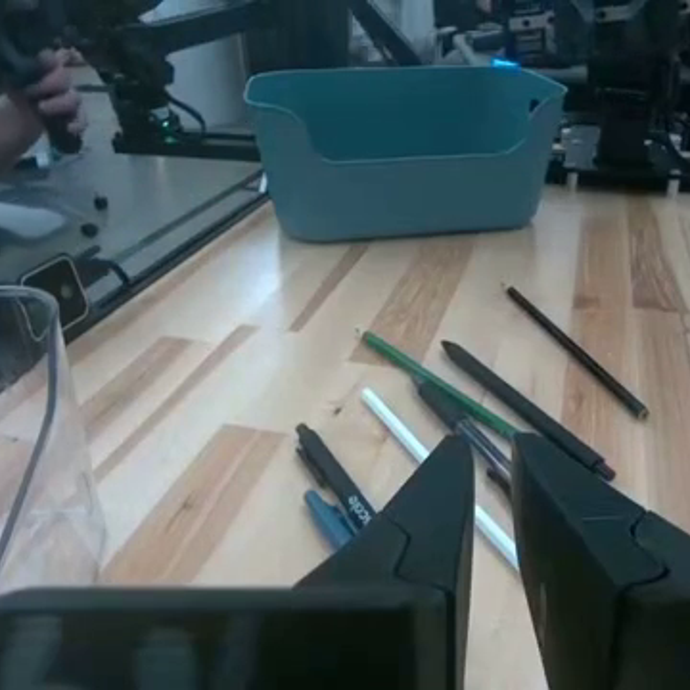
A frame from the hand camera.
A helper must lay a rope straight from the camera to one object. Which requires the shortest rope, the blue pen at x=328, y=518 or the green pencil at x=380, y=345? the blue pen
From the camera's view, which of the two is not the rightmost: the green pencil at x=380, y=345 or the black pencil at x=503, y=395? the green pencil
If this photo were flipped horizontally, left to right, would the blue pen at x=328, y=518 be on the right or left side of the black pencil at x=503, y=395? right
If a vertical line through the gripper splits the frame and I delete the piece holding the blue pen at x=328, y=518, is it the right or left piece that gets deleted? left
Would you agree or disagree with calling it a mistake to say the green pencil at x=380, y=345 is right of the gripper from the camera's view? agree
